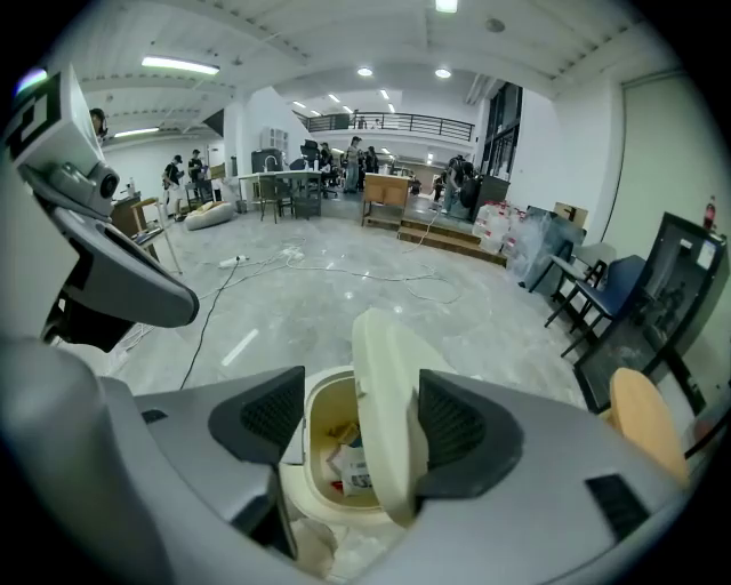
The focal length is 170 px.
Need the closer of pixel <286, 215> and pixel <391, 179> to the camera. pixel <391, 179>
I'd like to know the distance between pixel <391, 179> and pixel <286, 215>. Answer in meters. around 1.99 m
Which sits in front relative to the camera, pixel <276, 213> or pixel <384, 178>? pixel <384, 178>
